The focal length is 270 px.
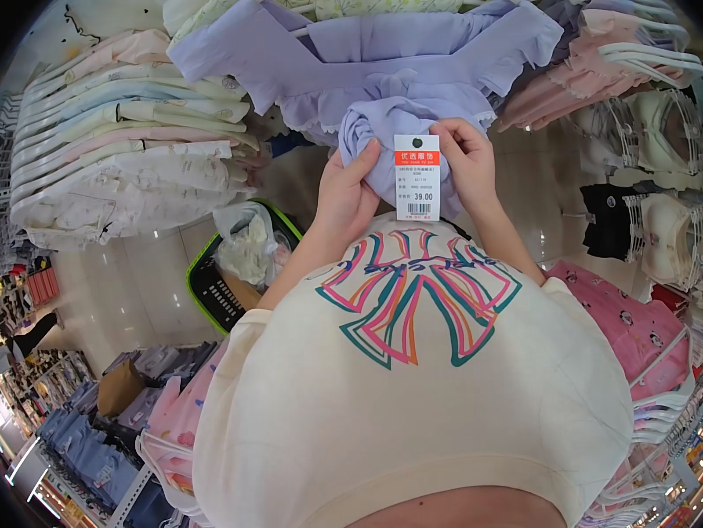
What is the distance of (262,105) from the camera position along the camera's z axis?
289 millimetres

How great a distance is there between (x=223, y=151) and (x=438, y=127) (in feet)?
1.035

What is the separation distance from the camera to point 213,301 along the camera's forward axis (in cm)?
103.2

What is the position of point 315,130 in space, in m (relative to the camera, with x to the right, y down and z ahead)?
(-0.059, -0.214, 0.394)

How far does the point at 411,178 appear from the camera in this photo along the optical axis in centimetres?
25.9

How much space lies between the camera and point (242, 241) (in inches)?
33.23

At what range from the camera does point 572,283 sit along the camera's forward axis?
2.200 feet

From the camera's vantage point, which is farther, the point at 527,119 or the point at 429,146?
the point at 527,119

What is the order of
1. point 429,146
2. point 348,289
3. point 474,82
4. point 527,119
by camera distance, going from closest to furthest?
point 348,289 → point 429,146 → point 474,82 → point 527,119

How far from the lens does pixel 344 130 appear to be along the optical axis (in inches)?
9.74

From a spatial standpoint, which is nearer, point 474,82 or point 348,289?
point 348,289

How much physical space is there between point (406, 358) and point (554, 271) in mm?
887

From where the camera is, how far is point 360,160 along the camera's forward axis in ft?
0.822

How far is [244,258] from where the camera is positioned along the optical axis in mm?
841

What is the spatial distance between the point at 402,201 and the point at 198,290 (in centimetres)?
100.0

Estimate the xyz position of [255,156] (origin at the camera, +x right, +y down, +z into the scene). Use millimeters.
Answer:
(-260, -291, 658)

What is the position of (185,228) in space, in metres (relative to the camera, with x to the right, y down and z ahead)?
(-1.177, -0.258, 1.642)

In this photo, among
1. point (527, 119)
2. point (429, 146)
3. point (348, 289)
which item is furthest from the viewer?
point (527, 119)

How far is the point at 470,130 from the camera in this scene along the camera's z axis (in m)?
0.239

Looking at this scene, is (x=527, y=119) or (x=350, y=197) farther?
(x=527, y=119)

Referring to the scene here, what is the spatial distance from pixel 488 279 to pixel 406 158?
141 millimetres

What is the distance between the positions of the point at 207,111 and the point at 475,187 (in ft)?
1.338

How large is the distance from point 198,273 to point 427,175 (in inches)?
39.53
